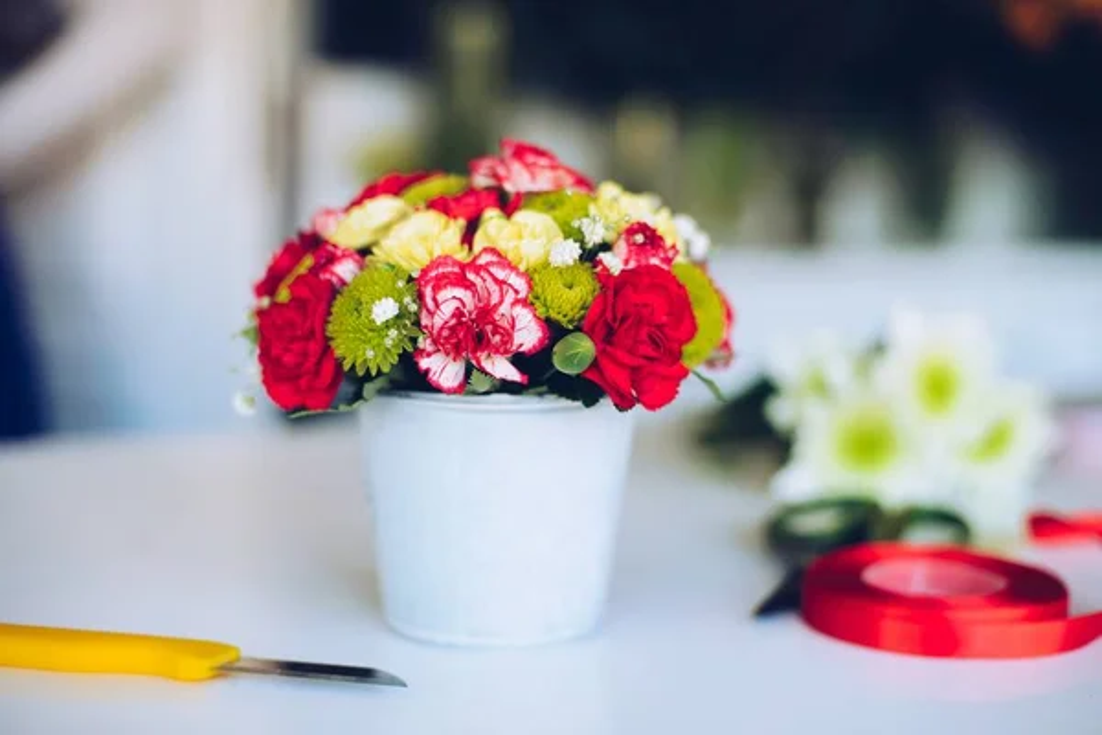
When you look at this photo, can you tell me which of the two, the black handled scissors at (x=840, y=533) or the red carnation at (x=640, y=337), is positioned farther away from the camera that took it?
I'd go with the black handled scissors.
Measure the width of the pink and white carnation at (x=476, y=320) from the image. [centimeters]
5.3 cm wide.
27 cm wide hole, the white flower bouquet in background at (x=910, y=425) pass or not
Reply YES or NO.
YES
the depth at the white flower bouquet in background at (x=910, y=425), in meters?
1.052 m, roughly.
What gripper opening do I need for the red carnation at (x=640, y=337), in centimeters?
Something like 5.8 cm.
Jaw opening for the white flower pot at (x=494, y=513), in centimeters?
I'd say 11.5 cm.
